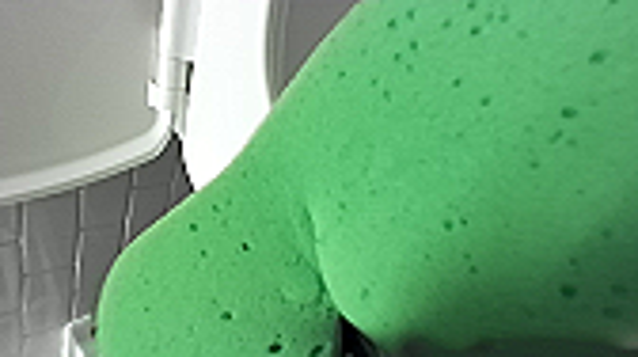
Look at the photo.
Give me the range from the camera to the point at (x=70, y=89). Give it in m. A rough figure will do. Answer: 0.23
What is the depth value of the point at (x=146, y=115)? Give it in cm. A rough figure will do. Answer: 26
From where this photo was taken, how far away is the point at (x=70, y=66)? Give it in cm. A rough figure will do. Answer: 22
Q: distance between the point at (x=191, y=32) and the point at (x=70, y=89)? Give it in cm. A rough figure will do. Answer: 9
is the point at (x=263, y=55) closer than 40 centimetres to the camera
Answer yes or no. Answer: yes
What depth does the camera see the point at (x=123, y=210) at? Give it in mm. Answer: 640
